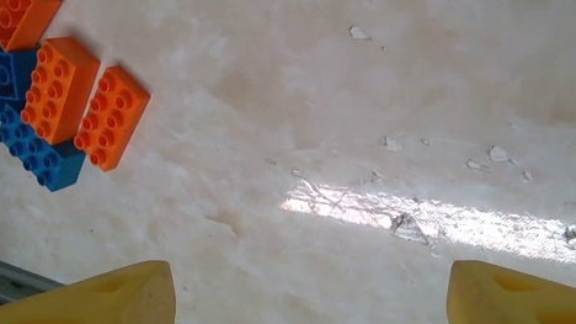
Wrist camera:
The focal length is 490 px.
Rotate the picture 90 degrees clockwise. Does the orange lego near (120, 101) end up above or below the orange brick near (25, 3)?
below
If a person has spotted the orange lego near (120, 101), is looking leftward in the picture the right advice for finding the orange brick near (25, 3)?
yes
